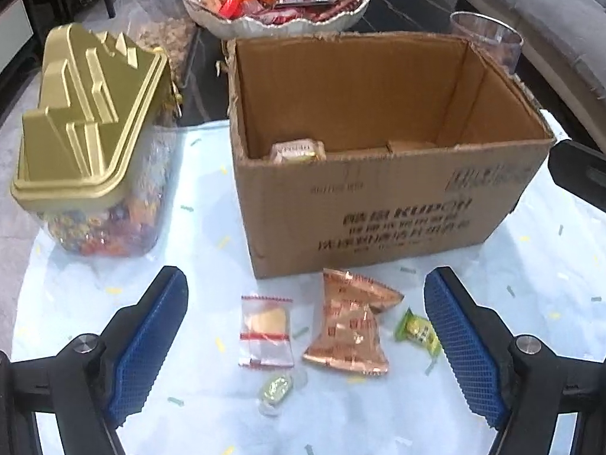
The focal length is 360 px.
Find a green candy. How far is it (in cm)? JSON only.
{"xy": [417, 329], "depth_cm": 26.8}
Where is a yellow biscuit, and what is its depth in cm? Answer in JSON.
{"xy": [266, 330], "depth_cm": 27.0}
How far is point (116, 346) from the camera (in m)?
0.07
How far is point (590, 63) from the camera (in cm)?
77.8
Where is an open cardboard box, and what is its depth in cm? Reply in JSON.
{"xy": [386, 181], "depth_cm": 22.2}
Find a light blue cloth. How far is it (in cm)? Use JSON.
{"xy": [203, 453], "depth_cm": 20.7}
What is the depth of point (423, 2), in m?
0.77
